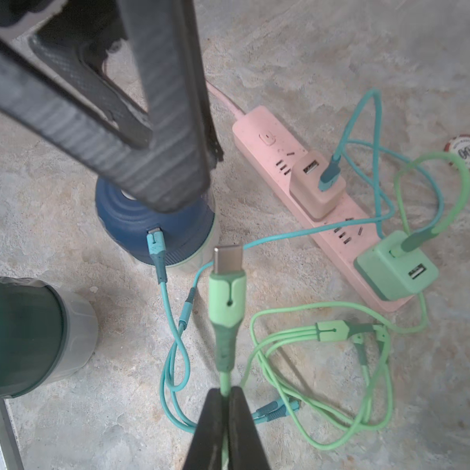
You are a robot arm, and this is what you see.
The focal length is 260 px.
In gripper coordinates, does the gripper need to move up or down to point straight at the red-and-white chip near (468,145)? up
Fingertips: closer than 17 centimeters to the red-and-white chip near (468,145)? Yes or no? no
